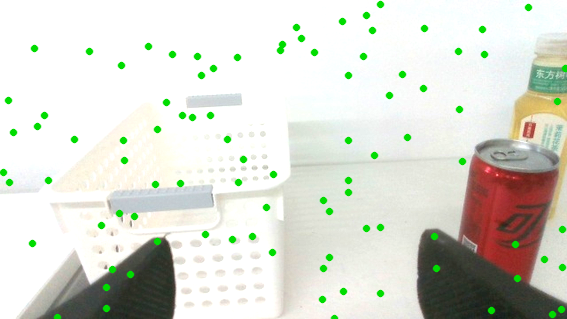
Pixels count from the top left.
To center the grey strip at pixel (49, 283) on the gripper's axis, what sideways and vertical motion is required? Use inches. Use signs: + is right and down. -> [-9.5, +7.7]
